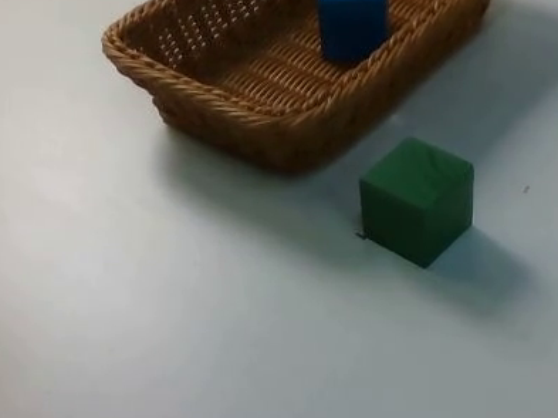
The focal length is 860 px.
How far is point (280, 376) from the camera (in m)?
0.489
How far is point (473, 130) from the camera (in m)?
0.614
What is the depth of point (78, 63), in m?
0.720
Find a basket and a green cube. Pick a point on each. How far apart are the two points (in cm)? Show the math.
Basket: at (223, 47), depth ≈ 68.8 cm
Green cube: at (419, 189), depth ≈ 50.5 cm
Difference across the image ≈ 18.8 cm
Depth difference = 68.8 - 50.5 = 18.3 cm
Distance = sqrt(difference across the image^2 + depth difference^2) = sqrt(18.8^2 + 18.3^2) = 26.2 cm
